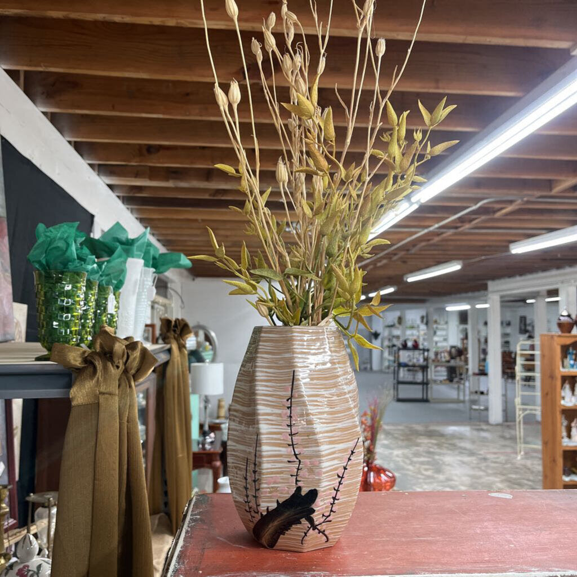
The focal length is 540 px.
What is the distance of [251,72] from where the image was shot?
2.48 m

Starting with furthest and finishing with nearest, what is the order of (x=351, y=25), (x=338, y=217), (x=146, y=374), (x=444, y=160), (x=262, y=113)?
(x=444, y=160), (x=262, y=113), (x=351, y=25), (x=146, y=374), (x=338, y=217)

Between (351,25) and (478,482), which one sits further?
(478,482)

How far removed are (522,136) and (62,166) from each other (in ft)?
7.81

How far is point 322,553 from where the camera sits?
80 centimetres

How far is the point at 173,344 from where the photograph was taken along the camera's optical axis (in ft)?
7.08

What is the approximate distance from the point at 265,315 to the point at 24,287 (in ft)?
5.14

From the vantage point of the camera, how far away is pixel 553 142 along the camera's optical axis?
3.49 meters

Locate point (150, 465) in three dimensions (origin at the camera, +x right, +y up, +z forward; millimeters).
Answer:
(-526, -677, 2064)

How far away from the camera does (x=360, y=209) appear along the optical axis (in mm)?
910

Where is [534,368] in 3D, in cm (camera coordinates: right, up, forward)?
(596, -194, 1309)

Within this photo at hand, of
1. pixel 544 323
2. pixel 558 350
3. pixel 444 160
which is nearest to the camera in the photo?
pixel 444 160

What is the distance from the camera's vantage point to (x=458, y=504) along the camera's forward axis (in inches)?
39.3

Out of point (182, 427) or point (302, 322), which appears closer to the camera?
point (302, 322)

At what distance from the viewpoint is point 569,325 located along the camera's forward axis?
624cm

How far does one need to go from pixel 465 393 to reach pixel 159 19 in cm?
1709

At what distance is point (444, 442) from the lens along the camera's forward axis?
927 cm

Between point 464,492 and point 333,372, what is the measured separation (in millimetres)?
470

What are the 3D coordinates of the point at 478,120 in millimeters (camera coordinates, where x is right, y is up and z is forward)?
(1049, 925, 2982)

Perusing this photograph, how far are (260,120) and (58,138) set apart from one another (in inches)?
44.0

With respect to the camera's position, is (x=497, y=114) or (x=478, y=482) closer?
(x=497, y=114)

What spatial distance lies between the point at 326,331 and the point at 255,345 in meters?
0.11

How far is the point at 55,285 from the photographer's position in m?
1.14
